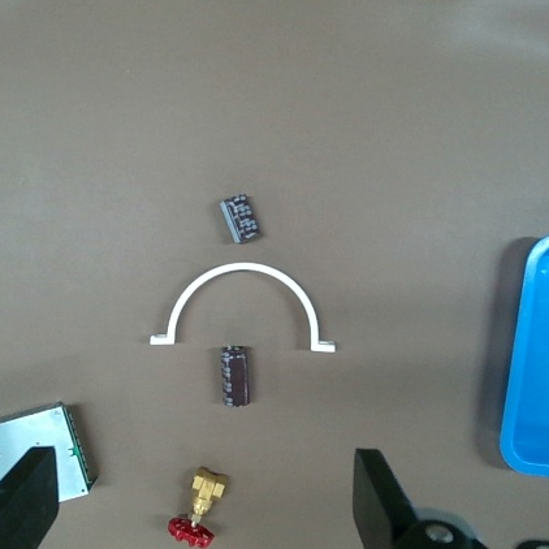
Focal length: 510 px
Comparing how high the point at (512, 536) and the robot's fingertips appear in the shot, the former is lower.
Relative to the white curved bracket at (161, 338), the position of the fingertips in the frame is lower.
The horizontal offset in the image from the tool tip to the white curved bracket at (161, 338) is 7 cm left.
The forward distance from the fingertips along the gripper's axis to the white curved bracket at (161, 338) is 37 cm.
